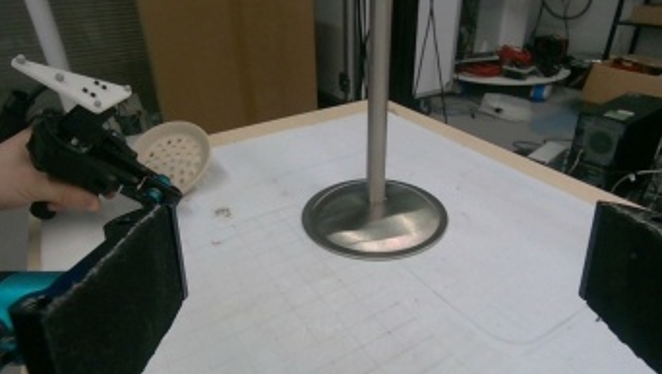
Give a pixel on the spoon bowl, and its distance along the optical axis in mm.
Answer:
(177,152), 525 mm

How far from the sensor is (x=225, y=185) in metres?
0.500

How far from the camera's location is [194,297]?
333 mm

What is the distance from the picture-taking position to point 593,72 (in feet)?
7.976

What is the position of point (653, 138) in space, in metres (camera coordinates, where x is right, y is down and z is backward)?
(1.230, -0.185, -1.584)

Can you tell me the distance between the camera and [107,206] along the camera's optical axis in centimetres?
46.6

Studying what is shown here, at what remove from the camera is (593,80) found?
2.432 metres

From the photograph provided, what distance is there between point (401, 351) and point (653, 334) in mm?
222

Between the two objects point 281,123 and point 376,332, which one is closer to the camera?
point 376,332

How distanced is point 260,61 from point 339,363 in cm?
183.9

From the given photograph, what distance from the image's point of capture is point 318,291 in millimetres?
333

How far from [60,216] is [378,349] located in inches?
14.68

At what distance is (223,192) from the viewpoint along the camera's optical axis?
0.485 m

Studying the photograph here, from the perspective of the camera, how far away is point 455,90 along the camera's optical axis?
2962 mm

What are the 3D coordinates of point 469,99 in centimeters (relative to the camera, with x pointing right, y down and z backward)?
(94.6, -59.4, -287.9)

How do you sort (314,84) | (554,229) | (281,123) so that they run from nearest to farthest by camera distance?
(554,229)
(281,123)
(314,84)

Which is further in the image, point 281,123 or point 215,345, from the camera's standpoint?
point 281,123

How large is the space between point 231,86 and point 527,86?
6.568ft
